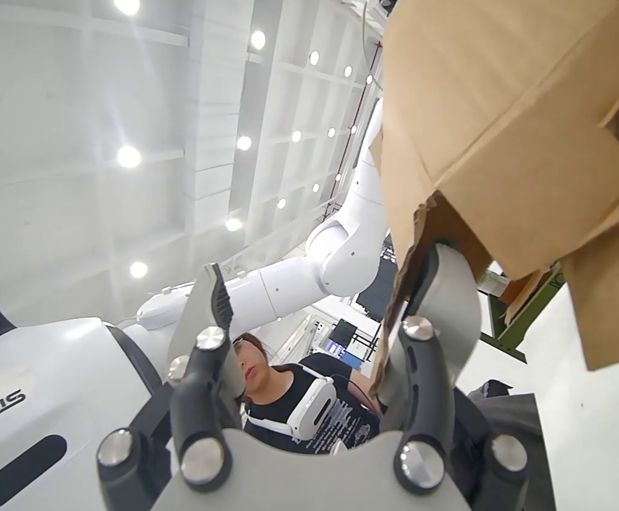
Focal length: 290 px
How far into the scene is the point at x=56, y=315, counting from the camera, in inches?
Estimated at 148.3 in.
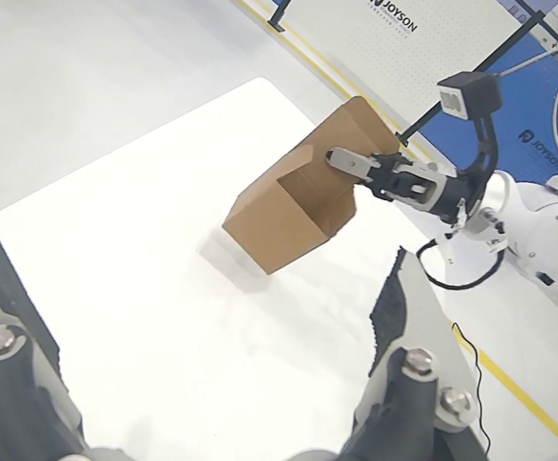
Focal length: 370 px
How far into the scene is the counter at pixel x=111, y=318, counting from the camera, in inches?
Estimated at 12.6 in.
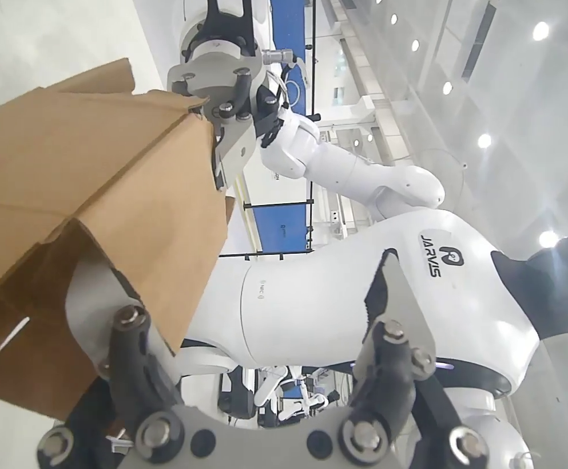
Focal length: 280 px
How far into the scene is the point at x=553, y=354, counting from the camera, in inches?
Estimated at 127.8 in.
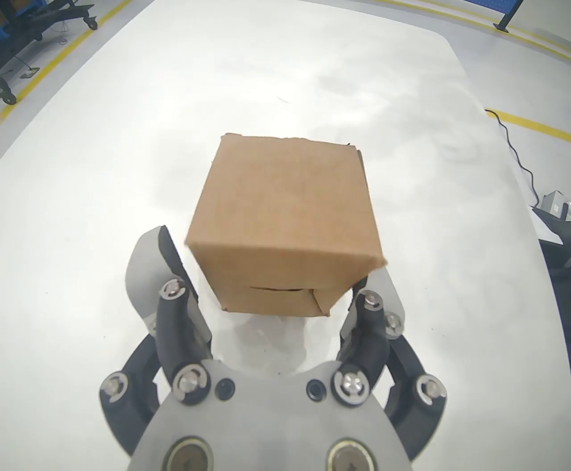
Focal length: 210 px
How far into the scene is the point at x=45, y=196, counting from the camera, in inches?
Estimated at 7.4 in.
